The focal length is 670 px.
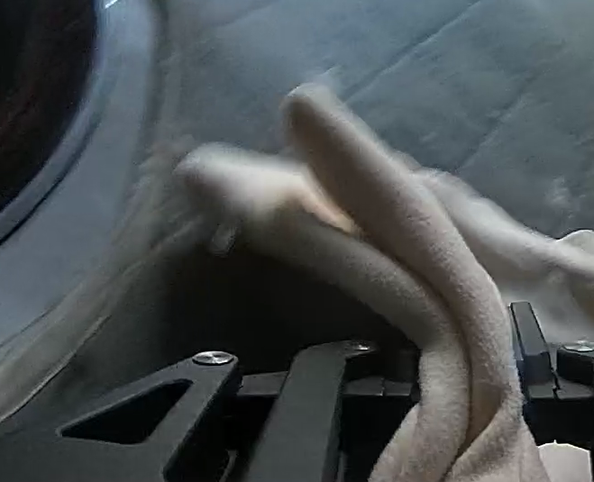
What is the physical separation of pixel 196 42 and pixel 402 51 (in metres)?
0.11

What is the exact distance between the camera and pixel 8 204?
19.5 centimetres

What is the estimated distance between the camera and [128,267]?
202mm

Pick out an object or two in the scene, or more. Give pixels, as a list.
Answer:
- cream garment [440, 269]

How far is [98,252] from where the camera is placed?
7.88 inches

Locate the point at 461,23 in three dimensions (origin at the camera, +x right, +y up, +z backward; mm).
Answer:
(87, 118, -342)

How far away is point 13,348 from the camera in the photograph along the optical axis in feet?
0.58

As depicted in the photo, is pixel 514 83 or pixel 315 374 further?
pixel 514 83

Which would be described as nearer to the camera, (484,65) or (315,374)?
(315,374)

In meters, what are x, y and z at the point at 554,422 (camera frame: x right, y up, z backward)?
(0.041, -0.031, -0.102)

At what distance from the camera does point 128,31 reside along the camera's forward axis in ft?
0.80

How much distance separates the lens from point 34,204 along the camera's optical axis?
19.9 centimetres

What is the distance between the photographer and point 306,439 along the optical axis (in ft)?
0.27

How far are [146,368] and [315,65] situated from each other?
0.491 ft

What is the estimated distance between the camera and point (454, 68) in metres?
0.32

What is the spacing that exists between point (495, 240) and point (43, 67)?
0.543 ft

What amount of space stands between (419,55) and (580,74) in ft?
0.45

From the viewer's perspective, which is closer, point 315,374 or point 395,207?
point 315,374
